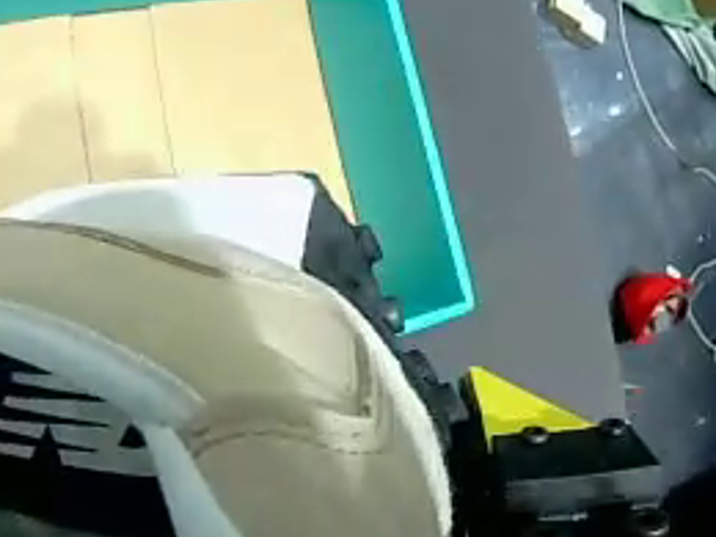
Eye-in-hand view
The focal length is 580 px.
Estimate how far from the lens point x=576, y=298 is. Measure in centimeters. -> 60.1 centimeters.
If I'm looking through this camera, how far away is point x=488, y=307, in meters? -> 0.554 meters.
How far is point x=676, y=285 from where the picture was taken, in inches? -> 61.2 inches.
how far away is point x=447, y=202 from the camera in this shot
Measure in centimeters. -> 37.3 centimeters.
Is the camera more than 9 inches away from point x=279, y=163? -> Yes.
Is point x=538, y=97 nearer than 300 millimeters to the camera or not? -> No.
